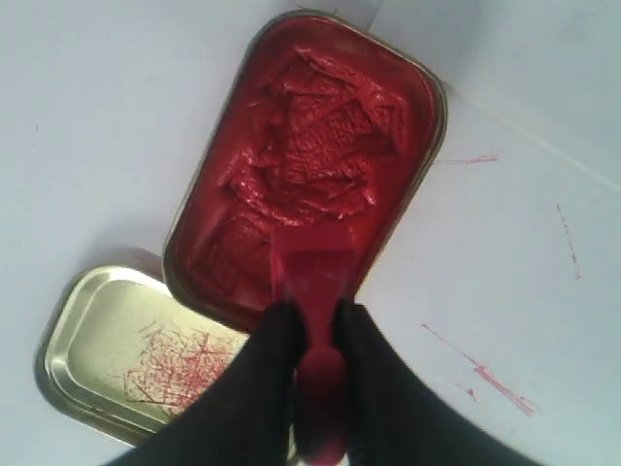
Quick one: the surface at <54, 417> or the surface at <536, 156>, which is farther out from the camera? The surface at <54, 417>.
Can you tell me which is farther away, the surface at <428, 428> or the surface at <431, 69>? The surface at <431, 69>.
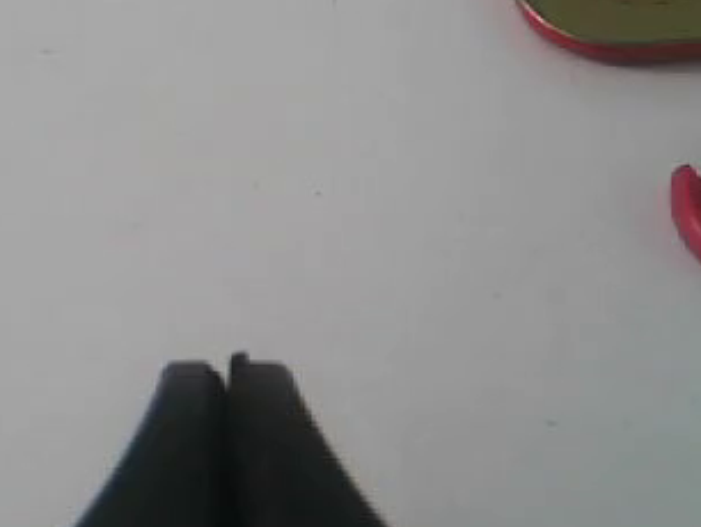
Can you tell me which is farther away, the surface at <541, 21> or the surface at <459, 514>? The surface at <541, 21>.
